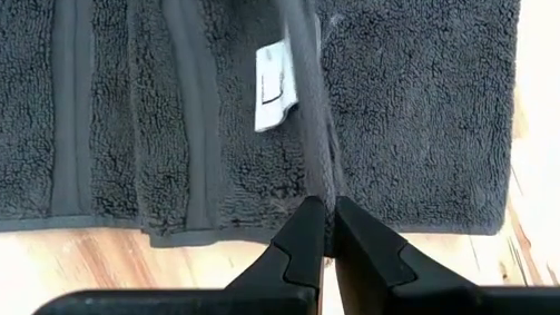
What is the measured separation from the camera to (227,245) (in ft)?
0.789

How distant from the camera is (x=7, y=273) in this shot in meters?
0.221

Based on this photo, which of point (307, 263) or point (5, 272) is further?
point (5, 272)

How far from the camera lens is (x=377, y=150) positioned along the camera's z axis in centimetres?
21.8

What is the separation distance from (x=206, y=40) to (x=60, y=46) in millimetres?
84

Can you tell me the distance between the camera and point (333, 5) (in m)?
0.218

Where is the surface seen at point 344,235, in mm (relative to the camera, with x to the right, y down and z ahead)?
(15, 18, 84)

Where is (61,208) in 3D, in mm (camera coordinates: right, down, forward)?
(-124, 29, 210)

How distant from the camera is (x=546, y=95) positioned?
0.277 metres

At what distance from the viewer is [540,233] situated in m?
0.280

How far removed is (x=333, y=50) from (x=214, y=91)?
7.6 centimetres

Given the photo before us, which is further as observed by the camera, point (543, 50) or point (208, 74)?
point (543, 50)

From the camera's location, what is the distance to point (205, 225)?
0.670 feet

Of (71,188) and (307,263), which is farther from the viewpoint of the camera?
(71,188)

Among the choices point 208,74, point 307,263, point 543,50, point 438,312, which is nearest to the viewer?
point 438,312

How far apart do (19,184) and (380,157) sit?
0.208m

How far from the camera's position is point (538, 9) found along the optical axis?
274 millimetres

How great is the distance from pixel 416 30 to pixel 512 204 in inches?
6.37

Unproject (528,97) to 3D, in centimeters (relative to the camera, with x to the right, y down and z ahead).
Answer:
(19.6, -4.8, 27.4)

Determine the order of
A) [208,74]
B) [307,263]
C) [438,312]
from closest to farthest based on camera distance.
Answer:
1. [438,312]
2. [307,263]
3. [208,74]

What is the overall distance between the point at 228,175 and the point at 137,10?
0.105 meters

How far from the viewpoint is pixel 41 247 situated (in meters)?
0.223
